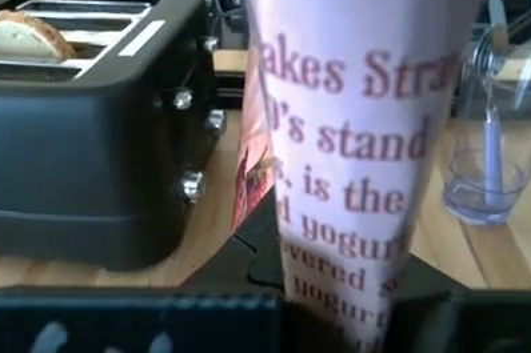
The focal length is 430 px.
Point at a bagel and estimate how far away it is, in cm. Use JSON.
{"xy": [7, 35], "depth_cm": 34.5}
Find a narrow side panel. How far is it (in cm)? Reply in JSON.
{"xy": [346, 283], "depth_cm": 5.5}
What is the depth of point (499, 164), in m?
0.366
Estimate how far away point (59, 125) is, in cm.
28.1
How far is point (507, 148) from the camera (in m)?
0.356
